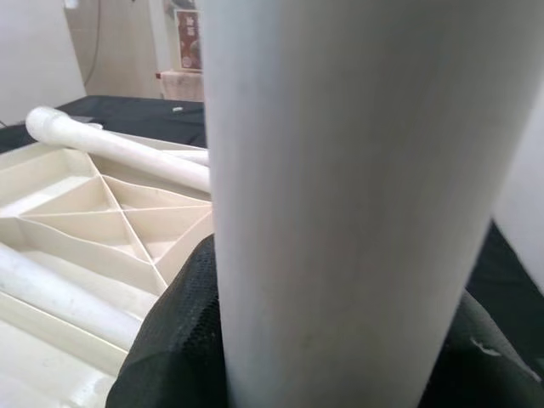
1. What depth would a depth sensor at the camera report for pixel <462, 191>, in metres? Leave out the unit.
0.045
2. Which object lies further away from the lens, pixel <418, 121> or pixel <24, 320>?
pixel <24, 320>
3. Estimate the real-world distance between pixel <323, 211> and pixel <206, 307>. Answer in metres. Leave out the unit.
0.029
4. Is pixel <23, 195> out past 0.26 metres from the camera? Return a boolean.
true
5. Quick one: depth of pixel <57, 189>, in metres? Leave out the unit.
0.401
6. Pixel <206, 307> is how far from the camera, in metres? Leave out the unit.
0.059
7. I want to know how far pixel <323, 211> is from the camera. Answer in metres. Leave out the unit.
0.045
